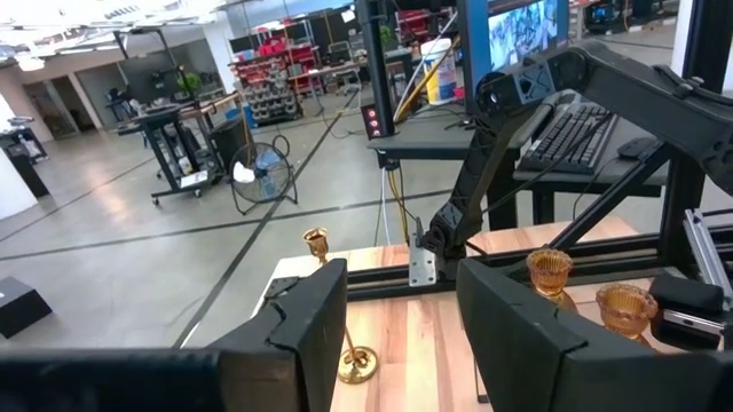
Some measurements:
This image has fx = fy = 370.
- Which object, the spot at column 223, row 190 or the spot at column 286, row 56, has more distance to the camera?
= spot at column 286, row 56
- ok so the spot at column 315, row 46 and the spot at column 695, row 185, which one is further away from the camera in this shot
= spot at column 315, row 46
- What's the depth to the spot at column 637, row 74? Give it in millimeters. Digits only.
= 330
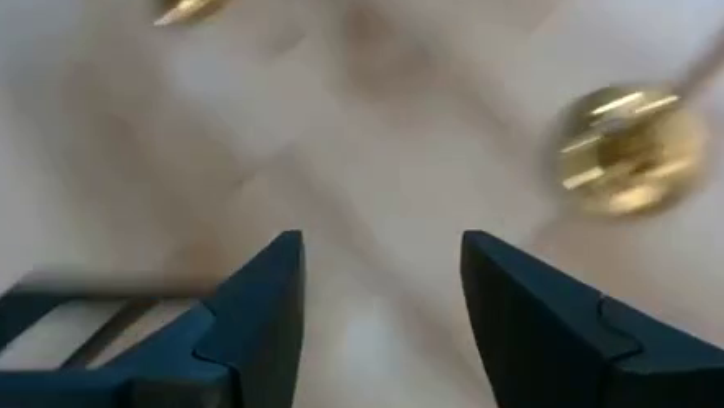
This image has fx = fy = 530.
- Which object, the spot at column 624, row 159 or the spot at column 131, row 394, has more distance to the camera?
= spot at column 624, row 159
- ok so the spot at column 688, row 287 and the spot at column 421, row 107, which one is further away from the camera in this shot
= spot at column 421, row 107
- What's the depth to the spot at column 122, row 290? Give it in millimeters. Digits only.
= 315
